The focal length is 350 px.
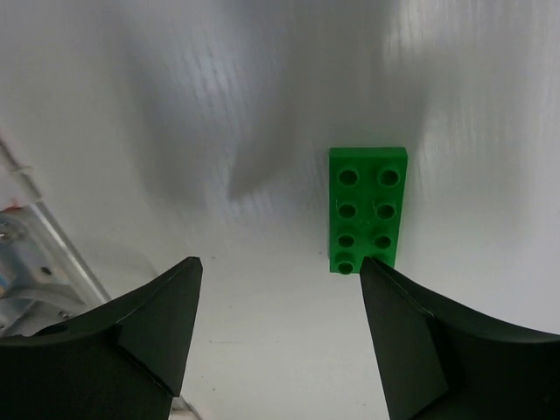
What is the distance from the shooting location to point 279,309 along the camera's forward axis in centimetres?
20.5

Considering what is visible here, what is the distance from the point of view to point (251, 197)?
0.541ft

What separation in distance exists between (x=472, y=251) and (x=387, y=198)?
0.187 ft

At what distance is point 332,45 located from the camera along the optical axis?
12.5cm

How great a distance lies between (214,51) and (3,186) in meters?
0.139

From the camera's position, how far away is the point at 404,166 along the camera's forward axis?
0.137 metres

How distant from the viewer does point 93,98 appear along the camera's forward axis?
0.148m

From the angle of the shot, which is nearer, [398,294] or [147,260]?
[398,294]

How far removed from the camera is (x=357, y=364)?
224 millimetres

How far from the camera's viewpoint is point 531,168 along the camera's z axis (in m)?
0.139

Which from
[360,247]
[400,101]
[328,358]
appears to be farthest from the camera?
[328,358]

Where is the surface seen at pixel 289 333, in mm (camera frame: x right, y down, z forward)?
(2, 75, 217)

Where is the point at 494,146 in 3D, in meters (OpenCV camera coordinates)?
(0.083, -0.027, 0.136)

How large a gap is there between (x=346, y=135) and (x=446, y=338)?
0.092 m

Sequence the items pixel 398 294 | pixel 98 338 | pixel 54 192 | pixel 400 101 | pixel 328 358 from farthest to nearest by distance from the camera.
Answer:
pixel 328 358 → pixel 54 192 → pixel 400 101 → pixel 398 294 → pixel 98 338

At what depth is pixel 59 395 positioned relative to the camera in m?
0.057

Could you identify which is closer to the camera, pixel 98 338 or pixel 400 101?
pixel 98 338

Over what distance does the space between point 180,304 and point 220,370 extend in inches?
6.21

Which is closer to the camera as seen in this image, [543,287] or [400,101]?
[400,101]

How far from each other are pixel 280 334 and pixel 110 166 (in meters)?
0.139

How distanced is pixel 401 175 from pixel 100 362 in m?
0.118

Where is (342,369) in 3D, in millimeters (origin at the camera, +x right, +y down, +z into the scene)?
(38, 104, 230)

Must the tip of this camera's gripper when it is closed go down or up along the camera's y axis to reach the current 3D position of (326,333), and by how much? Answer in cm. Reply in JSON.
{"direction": "down", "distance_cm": 5.2}

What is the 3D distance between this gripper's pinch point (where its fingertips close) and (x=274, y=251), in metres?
0.033

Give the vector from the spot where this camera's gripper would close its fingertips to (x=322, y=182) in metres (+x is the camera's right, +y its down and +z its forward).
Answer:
(0.019, -0.036, 0.007)

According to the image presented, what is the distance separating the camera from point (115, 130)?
0.156 meters

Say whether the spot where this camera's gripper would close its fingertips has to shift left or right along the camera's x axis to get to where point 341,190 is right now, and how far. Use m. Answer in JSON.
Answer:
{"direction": "right", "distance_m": 0.026}
